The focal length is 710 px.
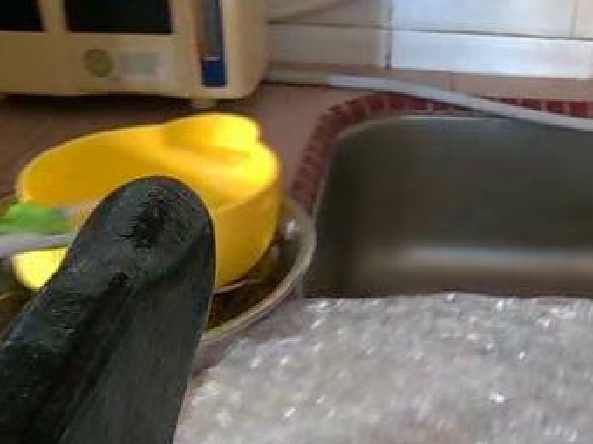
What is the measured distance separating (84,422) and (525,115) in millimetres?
533

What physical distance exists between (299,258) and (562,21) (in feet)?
1.37

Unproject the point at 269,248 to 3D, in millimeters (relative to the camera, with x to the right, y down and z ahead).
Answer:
(-11, 12, 325)

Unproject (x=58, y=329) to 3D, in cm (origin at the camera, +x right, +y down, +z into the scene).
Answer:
(-2.2, 1.0, 7.0)

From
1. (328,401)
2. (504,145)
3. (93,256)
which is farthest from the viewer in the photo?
(504,145)

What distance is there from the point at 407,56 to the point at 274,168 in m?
0.35

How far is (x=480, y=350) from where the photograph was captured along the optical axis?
23.9cm

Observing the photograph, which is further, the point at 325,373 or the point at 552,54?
the point at 552,54

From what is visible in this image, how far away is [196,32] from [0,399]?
44.4 centimetres

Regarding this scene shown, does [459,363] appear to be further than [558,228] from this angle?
No

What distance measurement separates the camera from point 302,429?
22.4cm

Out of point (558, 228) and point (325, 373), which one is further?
point (558, 228)

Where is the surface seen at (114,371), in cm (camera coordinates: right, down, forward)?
(-1.7, 1.4, 7.0)

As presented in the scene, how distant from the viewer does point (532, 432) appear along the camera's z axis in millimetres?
211

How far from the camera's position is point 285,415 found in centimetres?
23.1

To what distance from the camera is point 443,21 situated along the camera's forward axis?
61.2 cm

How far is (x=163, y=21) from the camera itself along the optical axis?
479 mm

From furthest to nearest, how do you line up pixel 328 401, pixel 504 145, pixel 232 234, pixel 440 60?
pixel 440 60 > pixel 504 145 > pixel 232 234 > pixel 328 401

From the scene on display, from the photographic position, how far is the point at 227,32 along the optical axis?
48.2cm

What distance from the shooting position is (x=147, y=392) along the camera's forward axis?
7.8cm

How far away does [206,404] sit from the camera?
0.786ft

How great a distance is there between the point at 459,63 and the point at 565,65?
9.8 centimetres

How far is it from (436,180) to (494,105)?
0.08 m
